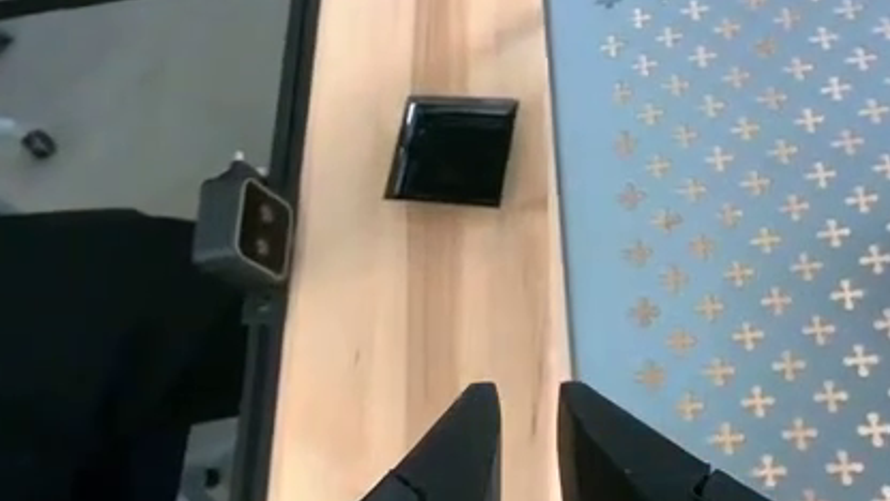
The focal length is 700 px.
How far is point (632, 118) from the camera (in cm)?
19.1
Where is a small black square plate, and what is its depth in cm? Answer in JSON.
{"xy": [452, 146], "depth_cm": 37.3}
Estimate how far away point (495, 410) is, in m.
0.094
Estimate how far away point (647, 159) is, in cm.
18.6
